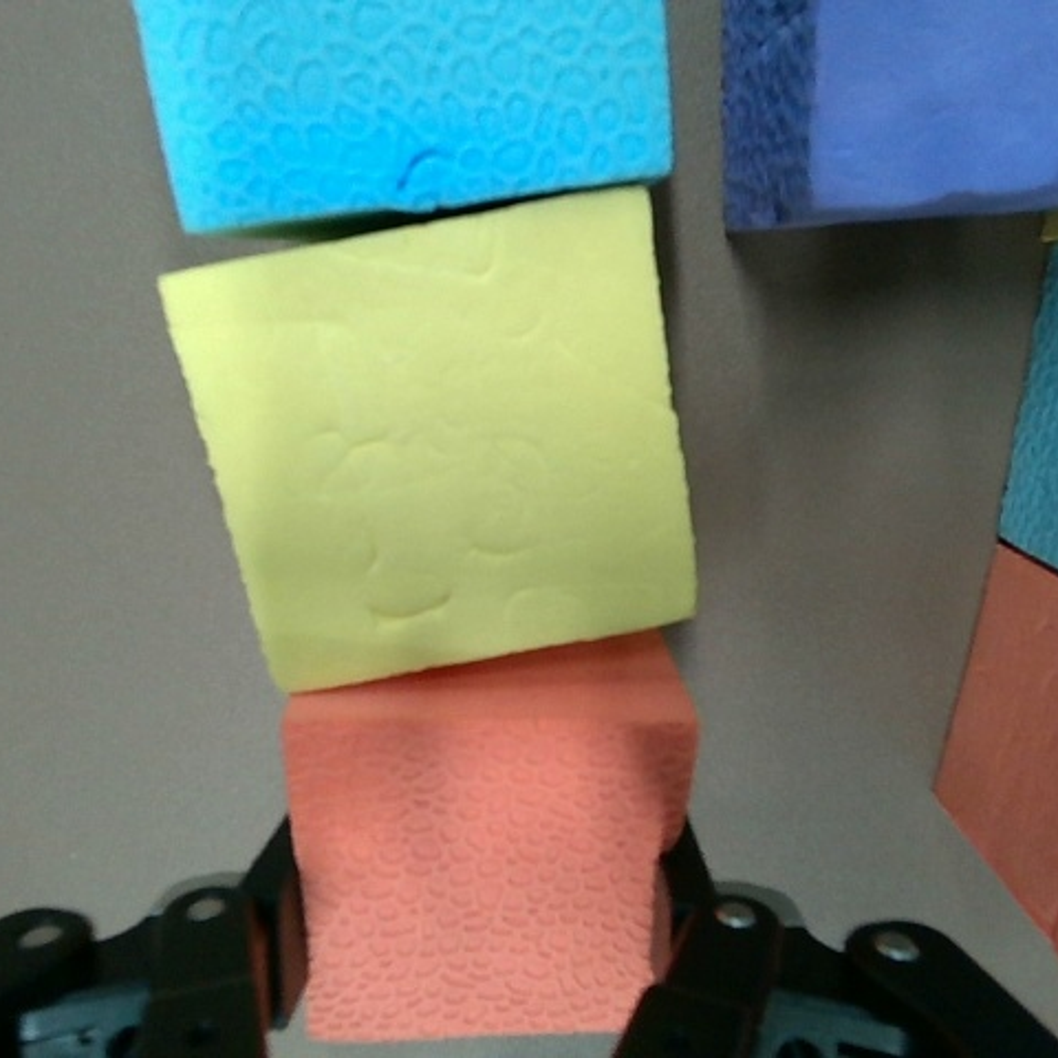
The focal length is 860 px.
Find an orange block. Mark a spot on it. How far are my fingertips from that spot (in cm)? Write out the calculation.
Where the fingertips would meet: at (491, 861), depth ≈ 16.4 cm
Orange block: at (486, 862), depth ≈ 12.7 cm
Ahead = object depth − fingertip depth = 12.7 − 16.4 = -3.7 cm
Right of the fingertips ≈ 0.2 cm
Down from the fingertips ≈ -1.4 cm
Total distance = √(ahead² + right² + down²) = √((-3.7)² + 0.2² + (-1.4)²) = 4.0 cm
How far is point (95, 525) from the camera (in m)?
0.17
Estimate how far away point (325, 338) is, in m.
0.11
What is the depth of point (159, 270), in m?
0.16
